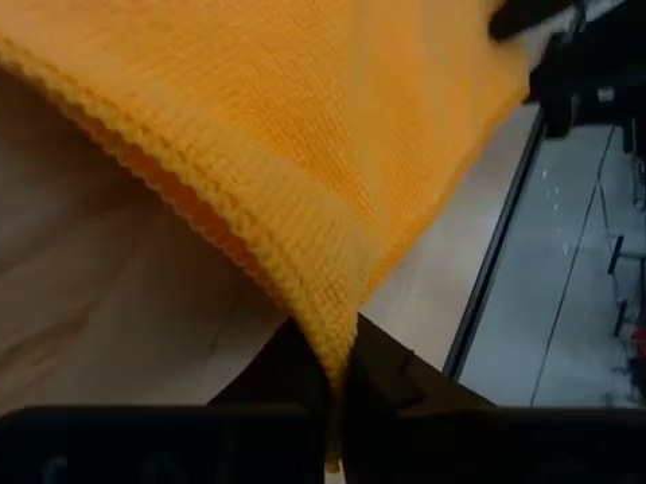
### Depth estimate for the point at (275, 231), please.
3.2 inches

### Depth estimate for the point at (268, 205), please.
3.2 inches

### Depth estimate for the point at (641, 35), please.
7.2 inches

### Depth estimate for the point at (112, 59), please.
2.9 inches

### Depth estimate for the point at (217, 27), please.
3.5 inches

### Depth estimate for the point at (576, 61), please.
7.7 inches

